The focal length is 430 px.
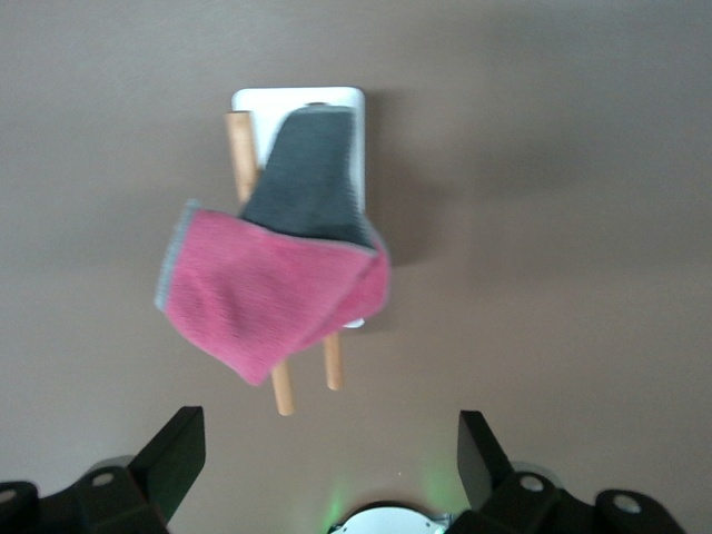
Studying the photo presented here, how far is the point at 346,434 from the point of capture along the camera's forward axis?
0.559 metres

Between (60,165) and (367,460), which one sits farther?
(367,460)

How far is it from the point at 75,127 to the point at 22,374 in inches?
12.77

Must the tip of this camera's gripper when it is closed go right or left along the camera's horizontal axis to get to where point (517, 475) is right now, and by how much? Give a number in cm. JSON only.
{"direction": "right", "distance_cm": 5.1}

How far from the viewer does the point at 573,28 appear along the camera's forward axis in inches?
13.11

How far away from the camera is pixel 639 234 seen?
0.417 metres

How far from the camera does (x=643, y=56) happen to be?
34.2 centimetres

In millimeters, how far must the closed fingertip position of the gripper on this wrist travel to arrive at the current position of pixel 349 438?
427

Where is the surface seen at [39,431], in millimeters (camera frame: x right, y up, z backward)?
(-418, -208, -559)

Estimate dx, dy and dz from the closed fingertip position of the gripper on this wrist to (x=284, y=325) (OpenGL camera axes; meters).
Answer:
(-0.034, 0.031, -0.089)

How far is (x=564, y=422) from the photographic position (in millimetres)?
543

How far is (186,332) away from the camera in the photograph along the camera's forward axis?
0.244m

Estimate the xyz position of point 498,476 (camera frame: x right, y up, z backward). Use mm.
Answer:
(37, -54, -114)

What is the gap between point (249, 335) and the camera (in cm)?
24.8

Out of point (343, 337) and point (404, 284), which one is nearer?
point (404, 284)

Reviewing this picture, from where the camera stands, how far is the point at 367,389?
0.520 metres

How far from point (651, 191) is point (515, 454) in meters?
0.369

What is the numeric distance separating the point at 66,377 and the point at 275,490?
314mm

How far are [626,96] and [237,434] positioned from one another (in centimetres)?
56.3

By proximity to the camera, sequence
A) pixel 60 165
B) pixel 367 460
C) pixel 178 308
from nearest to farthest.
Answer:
1. pixel 178 308
2. pixel 60 165
3. pixel 367 460

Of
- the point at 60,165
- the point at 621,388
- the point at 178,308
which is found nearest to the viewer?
the point at 178,308

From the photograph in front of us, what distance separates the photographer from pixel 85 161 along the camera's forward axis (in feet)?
1.273

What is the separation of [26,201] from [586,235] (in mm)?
540

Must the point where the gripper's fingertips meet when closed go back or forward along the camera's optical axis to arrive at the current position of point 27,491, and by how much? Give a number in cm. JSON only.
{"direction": "back", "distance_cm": 6.5}

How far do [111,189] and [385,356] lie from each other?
32.8cm

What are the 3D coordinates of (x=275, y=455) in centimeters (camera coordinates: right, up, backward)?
(-11.4, -24.8, -57.9)
